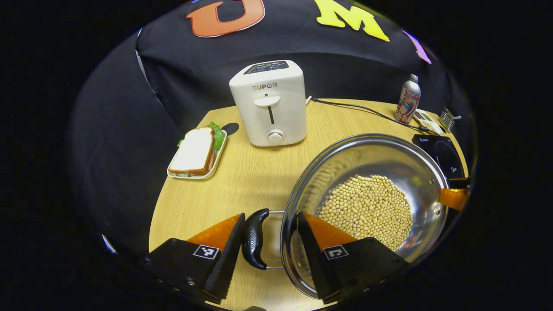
<question>Compare the depth of the sandwich at 196,151 and the toaster at 268,103; which is closer to the camera?</question>
<answer>The toaster</answer>
<question>farther from camera: the tabletop at 242,172 or the spot at pixel 323,175?</question>
<answer>The tabletop at 242,172</answer>
<question>The spot at pixel 386,110 vs the spot at pixel 230,78: is the first one farther from the camera?</question>
<answer>No</answer>
<question>Range to the spot at pixel 202,122? Roughly is fine.</question>
<answer>Approx. 40 centimetres</answer>
<question>Find how much deeper the spot at pixel 342,76 is than the spot at pixel 251,258 in this image. Roughly is fine.</question>
<answer>Approx. 28 centimetres</answer>
<question>the spot at pixel 322,73 further than 80 centimetres from cam</question>
<answer>No</answer>
<question>How much distance lies between the toaster at 268,103 and the spot at pixel 251,258, point to point? Roughly is fine.</question>
<answer>Approx. 21 centimetres</answer>
<question>Could you work out the distance between the sandwich at 196,151 and the tabletop at 242,172? Roughly is fine.</question>
<answer>Approx. 11 centimetres</answer>
